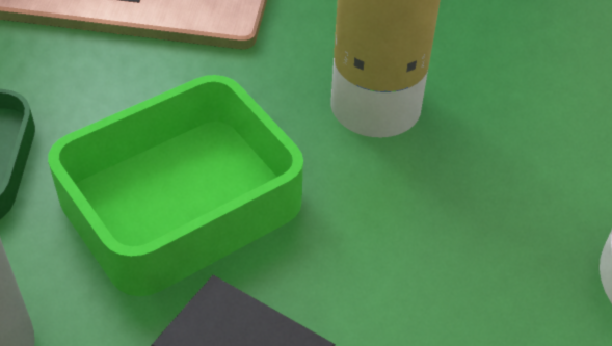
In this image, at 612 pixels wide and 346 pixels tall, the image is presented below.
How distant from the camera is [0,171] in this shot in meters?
0.552

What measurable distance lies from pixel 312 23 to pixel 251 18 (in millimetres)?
45

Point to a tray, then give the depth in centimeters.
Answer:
[177,182], 55.0 centimeters

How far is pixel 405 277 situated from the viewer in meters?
0.512

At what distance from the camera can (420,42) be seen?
531 millimetres

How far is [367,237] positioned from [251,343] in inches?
4.19

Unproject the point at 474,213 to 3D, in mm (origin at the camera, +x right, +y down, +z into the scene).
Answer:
(101, 24, 544)

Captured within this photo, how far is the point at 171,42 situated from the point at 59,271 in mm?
198

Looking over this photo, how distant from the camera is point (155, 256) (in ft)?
1.569

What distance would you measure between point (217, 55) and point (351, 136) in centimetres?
11.6

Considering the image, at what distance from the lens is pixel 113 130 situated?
1.764ft

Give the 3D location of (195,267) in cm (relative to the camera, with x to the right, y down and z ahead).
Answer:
(-6.1, 5.2, 50.8)

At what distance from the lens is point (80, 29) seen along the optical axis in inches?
25.31

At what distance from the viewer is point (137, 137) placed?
55.4 centimetres

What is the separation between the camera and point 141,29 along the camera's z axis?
632mm
